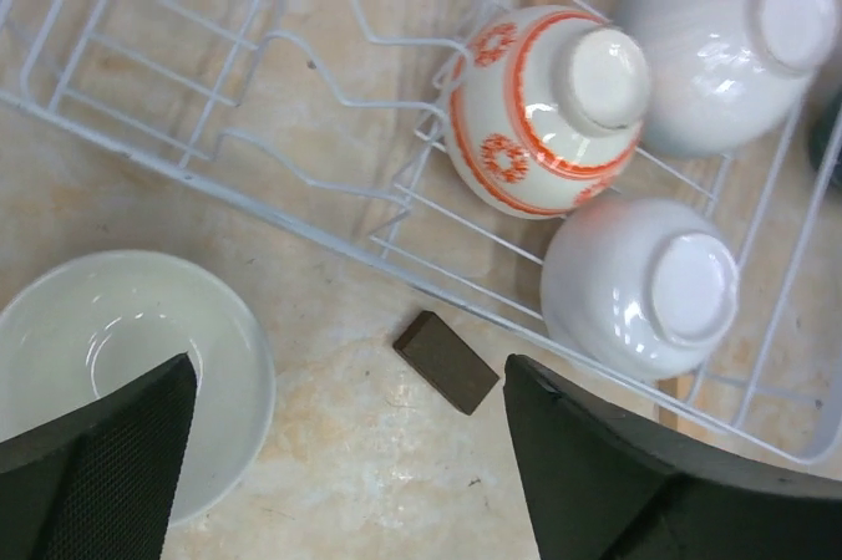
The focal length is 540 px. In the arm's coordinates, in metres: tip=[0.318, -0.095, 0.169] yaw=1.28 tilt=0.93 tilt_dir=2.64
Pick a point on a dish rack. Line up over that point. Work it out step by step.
Dish rack: at (39, 52)
Going straight down, the gripper lands at: (276, 341)
Offset right in the picture ≈ -0.119 m
Offset up in the picture ≈ 0.143 m
Picture right, in the arm's axes = (cos(yaw), sin(yaw)) = (cos(1.28), sin(1.28)) = (0.287, 0.958)
Picture up, in the arm's axes = (-sin(yaw), cos(yaw)) = (-0.958, 0.287)
Move = offset right * picture right + offset up * picture up = -0.119 * (0.287, 0.958) + 0.143 * (-0.958, 0.287) = (-0.171, -0.073) m
Target = tip + move = (0.318, -0.095) + (-0.171, -0.073) = (0.147, -0.168) m
Distance to move = sqrt((-0.171)^2 + (-0.073)^2) = 0.186 m
Lined up before the move (within 0.02 m)? 0.186 >= 0.02, so no
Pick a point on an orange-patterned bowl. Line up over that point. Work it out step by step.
Orange-patterned bowl: at (548, 102)
Going straight down, the gripper lands at: (276, 341)
Offset right in the picture ≈ 0.114 m
Offset up in the picture ≈ 0.114 m
Picture right, in the arm's axes = (cos(yaw), sin(yaw)) = (cos(1.28), sin(1.28)) = (0.287, 0.958)
Picture up, in the arm's axes = (-sin(yaw), cos(yaw)) = (-0.958, 0.287)
Move = offset right * picture right + offset up * picture up = 0.114 * (0.287, 0.958) + 0.114 * (-0.958, 0.287) = (-0.076, 0.142) m
Target = tip + move = (0.318, -0.095) + (-0.076, 0.142) = (0.242, 0.047) m
Distance to move = sqrt((-0.076)^2 + 0.142^2) = 0.161 m
Lined up before the move (within 0.02 m)? 0.161 >= 0.02, so no
